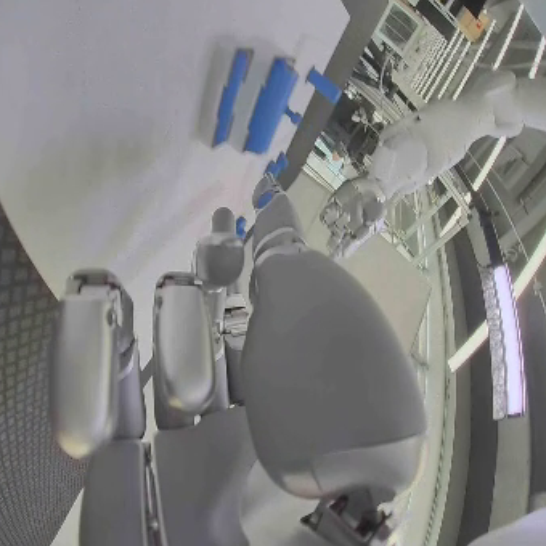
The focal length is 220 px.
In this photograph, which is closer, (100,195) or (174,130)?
(100,195)

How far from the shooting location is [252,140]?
161mm

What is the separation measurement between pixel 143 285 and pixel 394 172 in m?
0.423

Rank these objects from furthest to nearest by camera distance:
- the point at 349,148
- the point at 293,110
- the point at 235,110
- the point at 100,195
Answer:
the point at 349,148, the point at 293,110, the point at 235,110, the point at 100,195

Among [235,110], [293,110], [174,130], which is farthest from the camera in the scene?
[293,110]

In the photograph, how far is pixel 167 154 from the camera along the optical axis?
11.2cm

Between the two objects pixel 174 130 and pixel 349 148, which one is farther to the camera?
pixel 349 148

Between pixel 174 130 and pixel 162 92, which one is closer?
pixel 162 92

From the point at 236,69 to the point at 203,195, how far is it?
100mm

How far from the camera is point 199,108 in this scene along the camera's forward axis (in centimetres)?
11.2

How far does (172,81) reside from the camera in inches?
3.24

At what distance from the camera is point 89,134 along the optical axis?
0.060m

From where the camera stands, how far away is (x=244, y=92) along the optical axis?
0.125 metres

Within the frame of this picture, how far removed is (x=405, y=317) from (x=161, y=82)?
1.622 m

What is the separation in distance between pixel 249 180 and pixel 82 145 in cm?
23.6

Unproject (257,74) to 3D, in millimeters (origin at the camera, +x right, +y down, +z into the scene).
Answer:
(-9, -104, 119)

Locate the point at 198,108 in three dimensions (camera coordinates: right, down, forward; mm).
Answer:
(-44, -79, 111)

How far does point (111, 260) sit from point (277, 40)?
0.175 meters

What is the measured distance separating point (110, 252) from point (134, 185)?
0.124 ft

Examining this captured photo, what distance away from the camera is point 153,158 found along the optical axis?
4.05 inches

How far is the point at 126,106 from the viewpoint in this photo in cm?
6.9

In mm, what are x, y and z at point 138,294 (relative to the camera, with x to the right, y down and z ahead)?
(-119, 15, 170)

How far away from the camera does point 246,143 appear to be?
163mm
